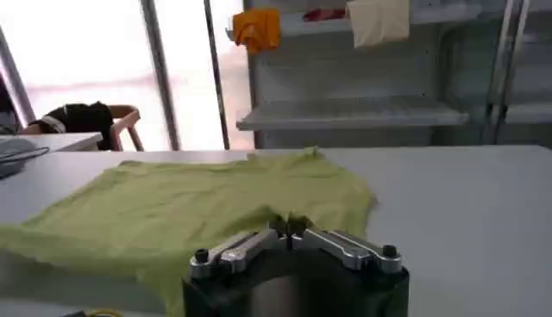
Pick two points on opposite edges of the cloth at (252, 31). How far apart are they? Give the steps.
Actual size ≈ 18.2 cm
Opposite edges: (233, 31), (279, 31)
Size in pixels = 279 - 233 = 46 px
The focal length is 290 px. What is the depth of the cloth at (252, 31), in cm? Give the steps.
Distance from the camera = focal length * actual size / size in pixels = 290 * 18.2 / 46 = 114.7 cm
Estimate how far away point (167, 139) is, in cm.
205.9
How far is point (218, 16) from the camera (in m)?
1.618
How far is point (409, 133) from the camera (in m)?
1.437
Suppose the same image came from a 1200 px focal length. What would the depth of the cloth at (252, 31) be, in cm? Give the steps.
Distance from the camera = focal length * actual size / size in pixels = 1200 * 18.2 / 46 = 474.8 cm
